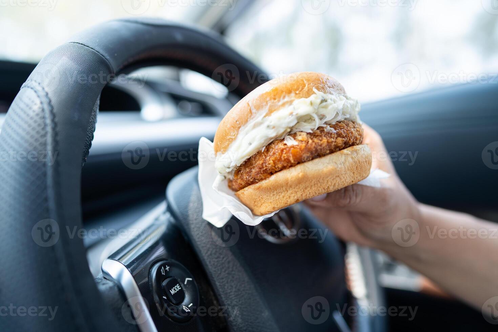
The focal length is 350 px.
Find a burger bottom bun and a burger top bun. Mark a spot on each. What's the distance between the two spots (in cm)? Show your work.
Burger bottom bun: at (308, 180), depth ≈ 22.1 cm
Burger top bun: at (272, 101), depth ≈ 22.3 cm
Difference across the image ≈ 5.5 cm
Depth difference = 22.3 - 22.1 = 0.2 cm
Distance = sqrt(difference across the image^2 + depth difference^2) = sqrt(5.5^2 + 0.2^2) = 5.5 cm
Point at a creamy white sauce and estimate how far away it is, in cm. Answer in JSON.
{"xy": [286, 125], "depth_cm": 22.5}
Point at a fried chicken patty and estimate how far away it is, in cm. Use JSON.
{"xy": [296, 152], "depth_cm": 22.6}
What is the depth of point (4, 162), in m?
0.162
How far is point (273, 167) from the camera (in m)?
0.238
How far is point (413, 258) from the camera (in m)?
0.377
